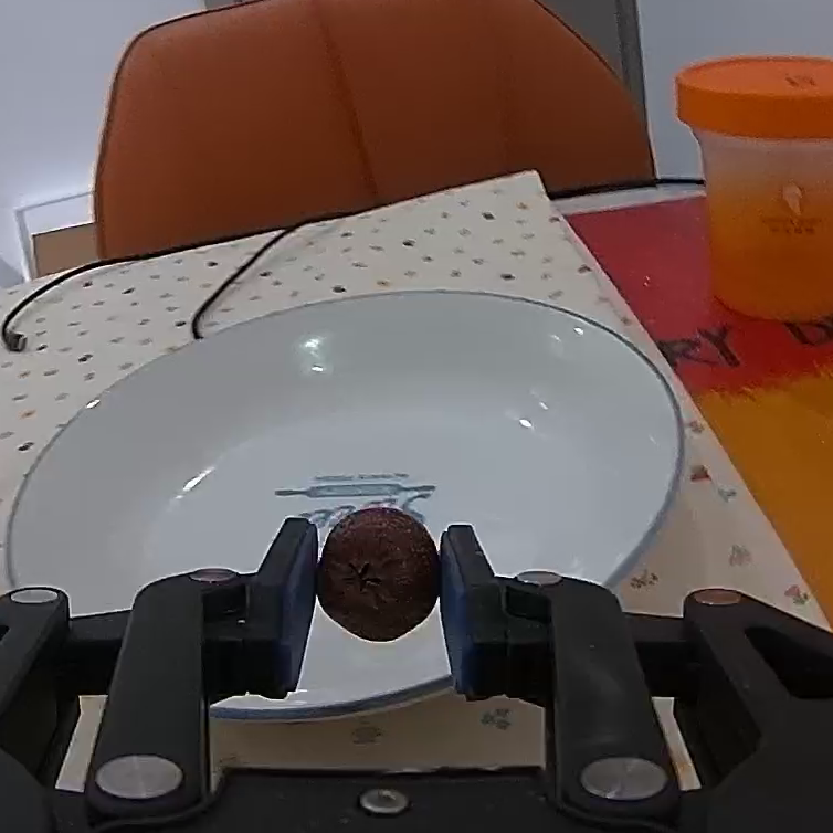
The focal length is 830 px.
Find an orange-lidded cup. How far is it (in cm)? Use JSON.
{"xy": [787, 129], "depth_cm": 30.1}
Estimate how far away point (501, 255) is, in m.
0.466
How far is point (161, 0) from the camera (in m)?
1.595
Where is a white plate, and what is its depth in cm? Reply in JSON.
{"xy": [516, 418], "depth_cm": 29.2}
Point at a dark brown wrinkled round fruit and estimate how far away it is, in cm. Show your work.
Position in the image: (381, 558)
Edges: (378, 508), (378, 641)
Apparent size = 641 - 508 = 133 px
Physical size ≈ 2.1 cm
Distance = focal length · physical size / apparent size = 830 · 2.1 / 133 = 13.1 cm
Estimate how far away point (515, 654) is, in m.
0.091
